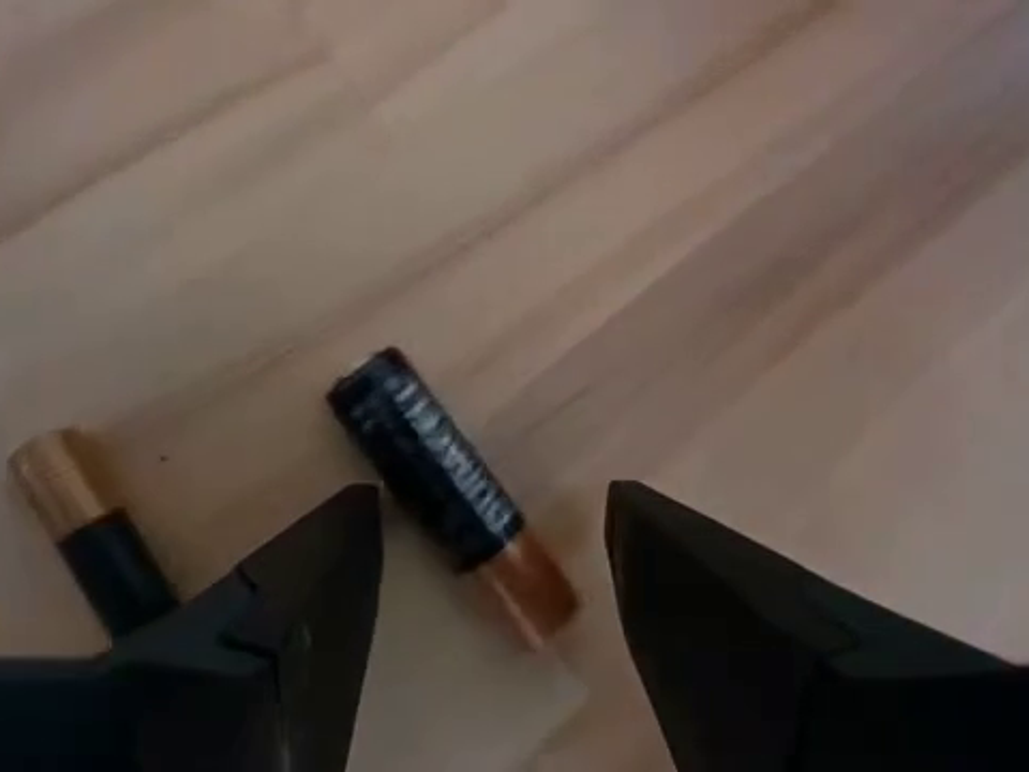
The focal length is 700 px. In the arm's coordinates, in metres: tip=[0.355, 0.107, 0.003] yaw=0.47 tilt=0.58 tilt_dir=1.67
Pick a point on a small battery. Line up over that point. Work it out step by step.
Small battery: pixel (410, 440)
Where the gripper would land: (487, 514)
Gap right in the picture: about -0.014 m
Gap up in the picture: about 0.010 m
Picture right, in the arm's axes = (cos(yaw), sin(yaw)) = (cos(0.47), sin(0.47)) = (0.892, 0.453)
Picture up, in the arm's axes = (-sin(yaw), cos(yaw)) = (-0.453, 0.892)
Move = gap right * picture right + gap up * picture up = -0.014 * (0.892, 0.453) + 0.010 * (-0.453, 0.892) = (-0.017, 0.003) m
New position = tip + move = (0.355, 0.107) + (-0.017, 0.003) = (0.338, 0.110) m
Distance to move = sqrt((-0.017)^2 + 0.003^2) = 0.017 m
Lined up already (within 0.02 m)? 0.017 < 0.02, so yes
